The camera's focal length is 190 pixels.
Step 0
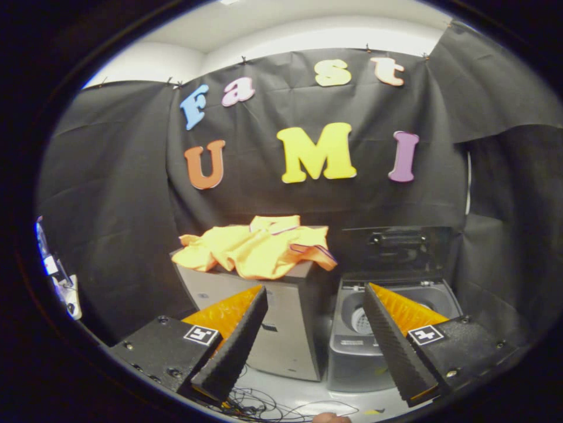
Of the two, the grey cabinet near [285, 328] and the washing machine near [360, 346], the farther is the grey cabinet.
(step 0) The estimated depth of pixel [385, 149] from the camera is 763 millimetres.
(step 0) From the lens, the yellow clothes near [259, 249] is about 450 millimetres away.
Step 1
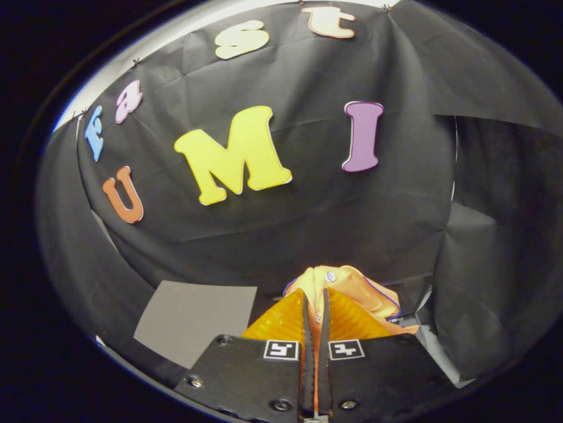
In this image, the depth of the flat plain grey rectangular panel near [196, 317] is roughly 349 millimetres.
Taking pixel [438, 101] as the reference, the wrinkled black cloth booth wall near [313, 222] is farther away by 388 millimetres.
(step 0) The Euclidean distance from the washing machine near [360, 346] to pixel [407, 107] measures 1158 millimetres.
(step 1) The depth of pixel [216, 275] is 918 millimetres.
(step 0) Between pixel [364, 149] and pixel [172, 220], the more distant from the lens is pixel [172, 220].
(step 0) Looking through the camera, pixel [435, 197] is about 695 millimetres away.
